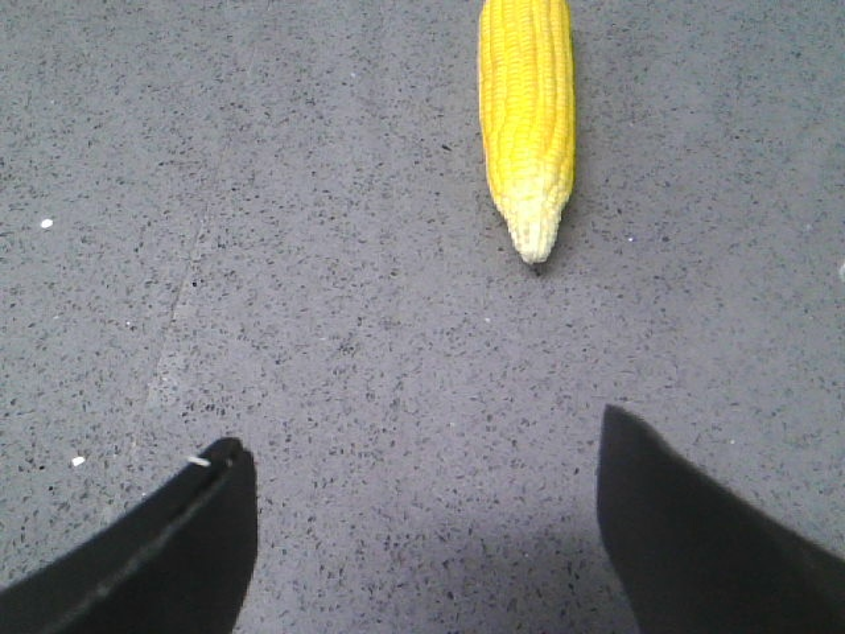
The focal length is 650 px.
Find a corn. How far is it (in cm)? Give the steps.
Position in the image: (526, 114)
Opposite edges: (481, 132), (576, 132)
Size in the image = 576 − 481 = 95 px
Physical size ≈ 4.7 cm
Depth = focal length × physical size ÷ size in the image = 650 × 4.7 ÷ 95 = 32.2 cm
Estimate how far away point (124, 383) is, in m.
0.29
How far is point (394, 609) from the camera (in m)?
0.24
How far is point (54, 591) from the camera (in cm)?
7.0
